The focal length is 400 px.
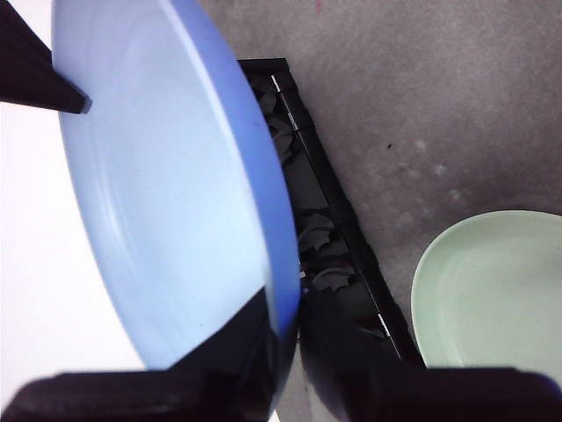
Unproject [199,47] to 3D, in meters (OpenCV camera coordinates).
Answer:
(-0.020, -0.038, 0.092)

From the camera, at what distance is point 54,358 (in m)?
0.62

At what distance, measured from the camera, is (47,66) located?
17.4 centimetres

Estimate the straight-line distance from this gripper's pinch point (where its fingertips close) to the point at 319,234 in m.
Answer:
0.29

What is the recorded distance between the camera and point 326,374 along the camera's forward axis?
91 millimetres

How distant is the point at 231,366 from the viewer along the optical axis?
0.08m

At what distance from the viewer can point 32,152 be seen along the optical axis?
721 mm

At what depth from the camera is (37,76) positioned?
0.17 metres

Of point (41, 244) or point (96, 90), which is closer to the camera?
point (96, 90)

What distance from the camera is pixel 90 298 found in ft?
2.19

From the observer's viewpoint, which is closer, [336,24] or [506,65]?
[506,65]

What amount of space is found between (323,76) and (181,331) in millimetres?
298

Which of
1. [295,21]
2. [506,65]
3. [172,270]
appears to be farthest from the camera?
[295,21]

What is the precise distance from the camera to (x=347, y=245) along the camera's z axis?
395 millimetres

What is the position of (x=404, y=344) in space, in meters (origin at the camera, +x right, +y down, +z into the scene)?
(0.110, 0.125, 0.379)

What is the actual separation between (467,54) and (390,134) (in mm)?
89

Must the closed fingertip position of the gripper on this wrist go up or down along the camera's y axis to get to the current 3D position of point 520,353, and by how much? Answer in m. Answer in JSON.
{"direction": "down", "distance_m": 0.075}

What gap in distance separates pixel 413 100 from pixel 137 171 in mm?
223

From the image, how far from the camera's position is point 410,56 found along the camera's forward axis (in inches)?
12.21

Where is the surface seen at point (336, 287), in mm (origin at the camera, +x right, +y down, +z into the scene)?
(52, 82, 427)

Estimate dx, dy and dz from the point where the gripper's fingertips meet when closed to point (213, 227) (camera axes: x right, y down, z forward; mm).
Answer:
(-29, -21, 25)

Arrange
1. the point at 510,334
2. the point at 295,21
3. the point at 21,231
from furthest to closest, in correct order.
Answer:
the point at 21,231 > the point at 295,21 > the point at 510,334

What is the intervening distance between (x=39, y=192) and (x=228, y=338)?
29.29 inches

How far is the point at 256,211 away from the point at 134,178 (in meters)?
0.13

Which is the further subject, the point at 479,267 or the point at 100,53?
the point at 479,267

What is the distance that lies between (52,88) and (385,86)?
251mm

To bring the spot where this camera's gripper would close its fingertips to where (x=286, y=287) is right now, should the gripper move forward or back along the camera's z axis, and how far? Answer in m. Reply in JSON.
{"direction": "back", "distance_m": 0.032}
